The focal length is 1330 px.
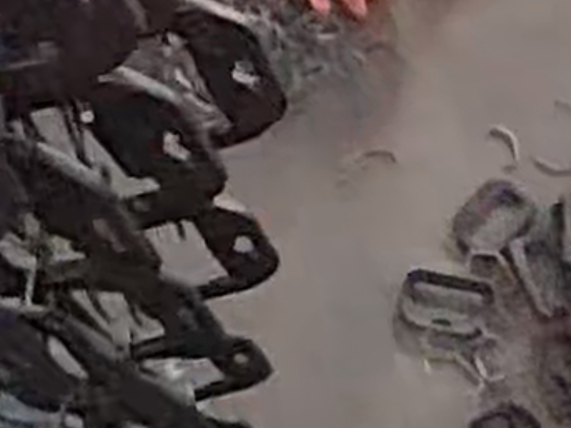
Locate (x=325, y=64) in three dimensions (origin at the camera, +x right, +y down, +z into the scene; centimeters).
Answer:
(2.9, -10.8, 96.2)

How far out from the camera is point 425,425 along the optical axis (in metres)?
0.840

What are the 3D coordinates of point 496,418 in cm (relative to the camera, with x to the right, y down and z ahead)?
(13.4, 13.0, 84.2)

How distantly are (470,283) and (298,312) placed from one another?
115 millimetres

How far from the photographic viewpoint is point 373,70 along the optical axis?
3.163ft

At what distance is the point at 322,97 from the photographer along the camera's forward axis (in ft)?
3.142

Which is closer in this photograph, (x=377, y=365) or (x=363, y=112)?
(x=377, y=365)

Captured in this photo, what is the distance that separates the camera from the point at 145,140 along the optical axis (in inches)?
10.89

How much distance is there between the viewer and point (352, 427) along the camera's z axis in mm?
841

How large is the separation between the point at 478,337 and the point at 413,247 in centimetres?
7.8

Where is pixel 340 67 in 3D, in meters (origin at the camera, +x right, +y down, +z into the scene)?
(0.039, -0.106, 0.963)

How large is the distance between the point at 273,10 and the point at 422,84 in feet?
0.394

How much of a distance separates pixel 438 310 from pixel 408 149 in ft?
0.424

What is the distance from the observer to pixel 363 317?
0.876 metres

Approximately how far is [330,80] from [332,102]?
1.6 cm

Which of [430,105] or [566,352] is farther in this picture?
[430,105]

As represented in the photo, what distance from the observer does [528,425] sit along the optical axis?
2.750 ft

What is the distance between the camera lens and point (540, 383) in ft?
2.784

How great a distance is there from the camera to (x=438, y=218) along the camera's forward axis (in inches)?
35.97

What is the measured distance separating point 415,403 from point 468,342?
56 mm
